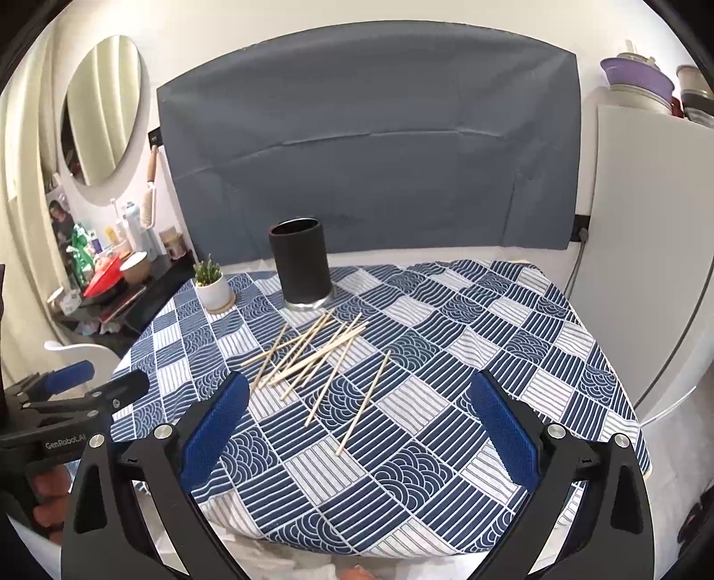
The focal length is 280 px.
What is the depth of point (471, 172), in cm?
58.5
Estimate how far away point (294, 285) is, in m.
0.529
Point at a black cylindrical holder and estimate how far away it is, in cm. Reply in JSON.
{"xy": [296, 240], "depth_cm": 47.8}
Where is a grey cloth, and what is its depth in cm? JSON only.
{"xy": [400, 134], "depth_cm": 55.2}
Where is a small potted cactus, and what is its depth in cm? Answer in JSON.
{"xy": [214, 292], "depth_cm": 54.9}
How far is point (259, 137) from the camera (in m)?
0.569
